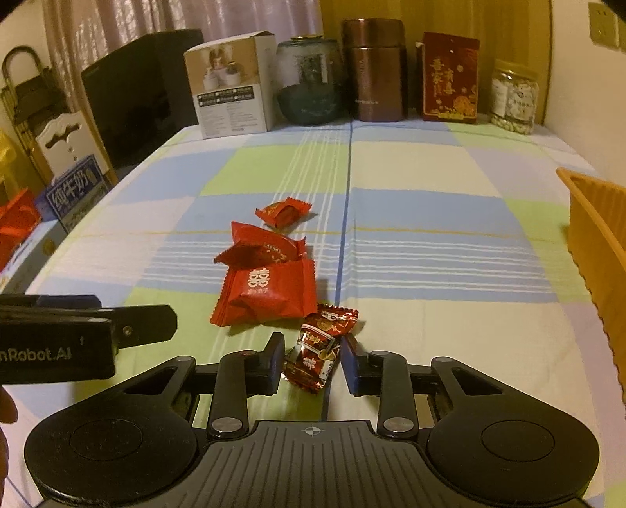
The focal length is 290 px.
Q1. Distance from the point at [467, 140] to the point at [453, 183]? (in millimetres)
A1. 162 millimetres.

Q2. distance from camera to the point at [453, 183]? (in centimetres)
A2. 29.0 centimetres.

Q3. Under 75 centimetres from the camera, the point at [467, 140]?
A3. Yes.

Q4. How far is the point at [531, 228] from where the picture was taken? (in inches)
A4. 8.8 inches.

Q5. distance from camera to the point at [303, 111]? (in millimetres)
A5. 455 millimetres.

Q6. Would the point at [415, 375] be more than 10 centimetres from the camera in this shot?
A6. No.

